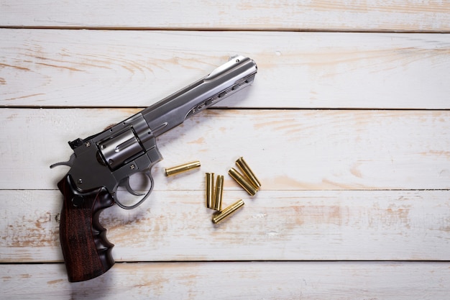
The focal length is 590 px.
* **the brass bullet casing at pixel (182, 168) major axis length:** 4.1 centimeters
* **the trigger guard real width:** 3.1 centimeters
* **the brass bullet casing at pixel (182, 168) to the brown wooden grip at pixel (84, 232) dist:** 13.2 centimeters
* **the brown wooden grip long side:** 11.4 centimeters
